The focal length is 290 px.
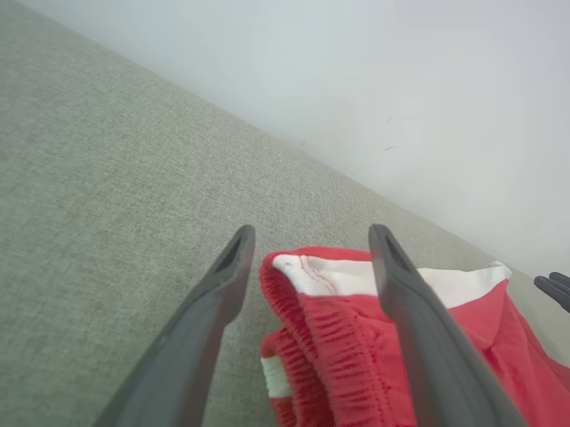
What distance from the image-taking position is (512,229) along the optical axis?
55.0 cm

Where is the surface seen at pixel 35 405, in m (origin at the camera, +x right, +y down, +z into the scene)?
(-0.076, 0.059, 0.086)

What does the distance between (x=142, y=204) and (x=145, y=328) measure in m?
0.064

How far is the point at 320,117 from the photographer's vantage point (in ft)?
1.418

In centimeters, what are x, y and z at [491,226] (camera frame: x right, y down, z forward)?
(42.3, 2.7, 54.9)

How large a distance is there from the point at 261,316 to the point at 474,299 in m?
0.210

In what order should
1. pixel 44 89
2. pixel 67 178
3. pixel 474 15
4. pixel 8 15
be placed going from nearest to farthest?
pixel 67 178 < pixel 44 89 < pixel 8 15 < pixel 474 15

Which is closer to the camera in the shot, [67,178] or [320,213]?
[67,178]

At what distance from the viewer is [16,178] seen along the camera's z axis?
0.420 feet

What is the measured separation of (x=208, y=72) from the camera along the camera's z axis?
403 millimetres

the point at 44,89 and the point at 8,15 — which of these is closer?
the point at 44,89

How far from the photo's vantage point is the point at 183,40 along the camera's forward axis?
379 millimetres

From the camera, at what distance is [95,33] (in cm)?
37.9

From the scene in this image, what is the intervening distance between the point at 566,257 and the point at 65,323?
0.888 m

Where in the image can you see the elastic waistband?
(332,333)

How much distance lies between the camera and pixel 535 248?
1.908ft

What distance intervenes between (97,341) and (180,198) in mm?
82

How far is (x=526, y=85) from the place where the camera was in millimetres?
373
